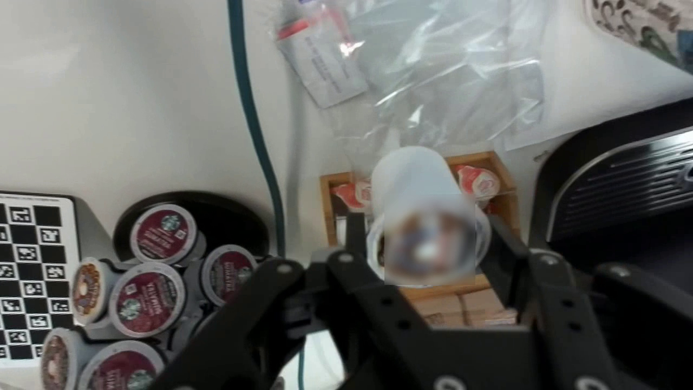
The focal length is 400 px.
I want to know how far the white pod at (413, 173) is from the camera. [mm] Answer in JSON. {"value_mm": 167}
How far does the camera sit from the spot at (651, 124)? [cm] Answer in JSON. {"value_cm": 35.8}
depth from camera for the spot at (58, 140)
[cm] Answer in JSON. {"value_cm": 31.1}
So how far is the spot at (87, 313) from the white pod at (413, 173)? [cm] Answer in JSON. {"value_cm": 27.8}
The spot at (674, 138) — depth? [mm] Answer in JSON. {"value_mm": 351}
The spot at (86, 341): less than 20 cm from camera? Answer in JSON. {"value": false}
